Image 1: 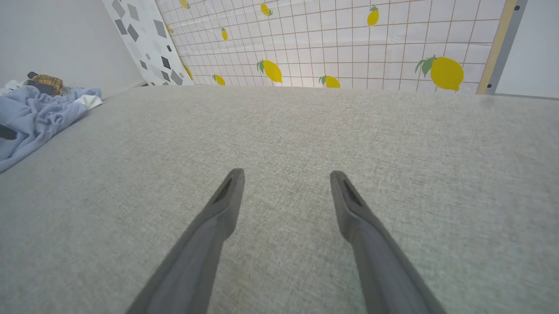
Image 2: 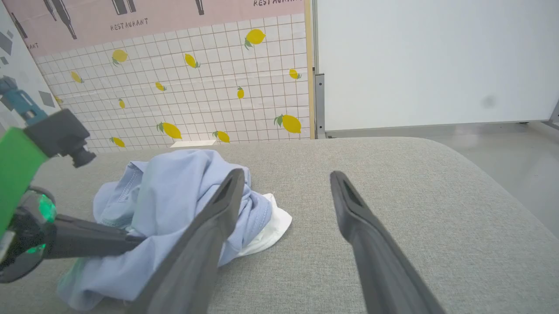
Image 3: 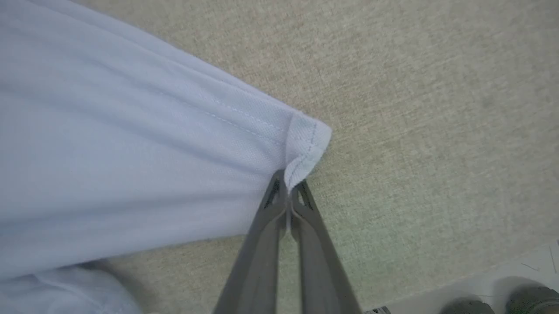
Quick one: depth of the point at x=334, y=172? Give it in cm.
The depth of the point at x=334, y=172 is 11.5 centimeters.
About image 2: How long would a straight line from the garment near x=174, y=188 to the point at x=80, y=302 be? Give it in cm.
The vector from the garment near x=174, y=188 to the point at x=80, y=302 has a length of 12.6 centimeters.
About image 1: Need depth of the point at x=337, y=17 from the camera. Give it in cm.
The depth of the point at x=337, y=17 is 64.4 centimeters.
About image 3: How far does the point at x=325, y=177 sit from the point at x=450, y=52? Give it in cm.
In the real scene, the point at x=450, y=52 and the point at x=325, y=177 are separated by 8.9 centimeters, point to point.
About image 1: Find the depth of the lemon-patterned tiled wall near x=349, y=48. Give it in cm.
Seen from the camera, the lemon-patterned tiled wall near x=349, y=48 lies at a depth of 68.2 centimeters.
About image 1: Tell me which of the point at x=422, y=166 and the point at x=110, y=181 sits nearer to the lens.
Of the point at x=110, y=181 and the point at x=422, y=166, the one nearer the lens is the point at x=422, y=166.
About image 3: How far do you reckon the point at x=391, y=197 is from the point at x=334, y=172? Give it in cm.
The Euclidean distance from the point at x=391, y=197 to the point at x=334, y=172 measures 3.2 centimeters.
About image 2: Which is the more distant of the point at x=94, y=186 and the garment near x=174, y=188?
Ranking the point at x=94, y=186 and the garment near x=174, y=188 by depth, the farther comes out as the point at x=94, y=186.
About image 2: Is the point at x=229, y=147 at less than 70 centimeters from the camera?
yes
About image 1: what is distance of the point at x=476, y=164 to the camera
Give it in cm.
The estimated depth of the point at x=476, y=164 from the camera is 12.9 centimeters.
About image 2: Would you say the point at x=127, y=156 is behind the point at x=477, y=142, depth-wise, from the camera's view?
no
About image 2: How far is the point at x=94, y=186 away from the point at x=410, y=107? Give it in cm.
The 3D distance between the point at x=94, y=186 and the point at x=410, y=107 comes to 121.9 centimeters.
